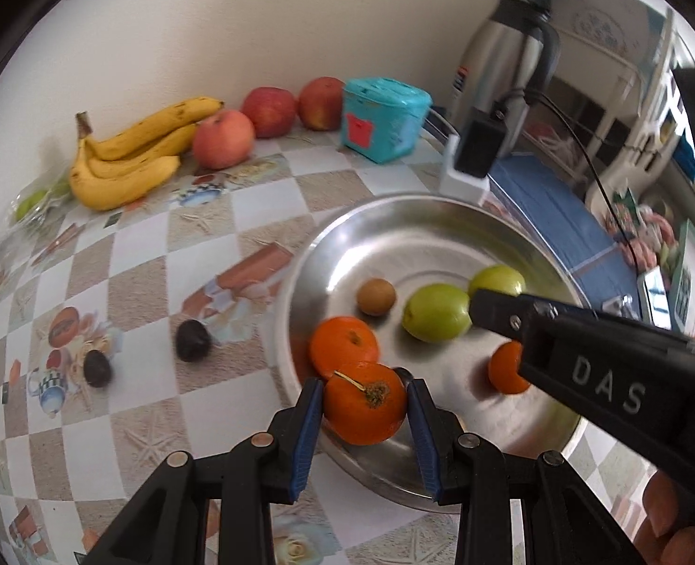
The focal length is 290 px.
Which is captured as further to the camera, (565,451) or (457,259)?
(457,259)

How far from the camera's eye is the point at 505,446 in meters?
0.15

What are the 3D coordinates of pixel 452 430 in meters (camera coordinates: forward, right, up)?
(0.078, 0.033, -0.046)

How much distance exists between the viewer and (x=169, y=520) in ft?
0.13

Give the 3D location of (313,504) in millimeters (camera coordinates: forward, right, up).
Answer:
(127, -21, -123)

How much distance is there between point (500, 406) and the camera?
0.542 feet

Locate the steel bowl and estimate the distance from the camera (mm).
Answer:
[337, 227], 204 mm

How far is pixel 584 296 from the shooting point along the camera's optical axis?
230 mm

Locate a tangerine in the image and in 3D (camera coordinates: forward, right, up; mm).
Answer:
(364, 409), at (102, 6, -48)

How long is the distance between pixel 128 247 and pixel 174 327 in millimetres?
112

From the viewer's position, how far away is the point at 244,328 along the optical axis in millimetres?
187

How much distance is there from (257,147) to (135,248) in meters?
0.19

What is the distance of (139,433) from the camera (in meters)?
0.14

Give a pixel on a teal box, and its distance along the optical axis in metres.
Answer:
[384,117], 0.261 metres

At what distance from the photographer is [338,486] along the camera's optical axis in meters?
0.13

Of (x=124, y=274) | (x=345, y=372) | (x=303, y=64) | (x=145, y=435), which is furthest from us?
(x=303, y=64)

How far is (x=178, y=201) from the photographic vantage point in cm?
25.4

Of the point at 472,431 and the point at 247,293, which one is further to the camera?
the point at 247,293

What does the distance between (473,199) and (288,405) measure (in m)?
0.26

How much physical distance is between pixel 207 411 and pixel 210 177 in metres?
0.24
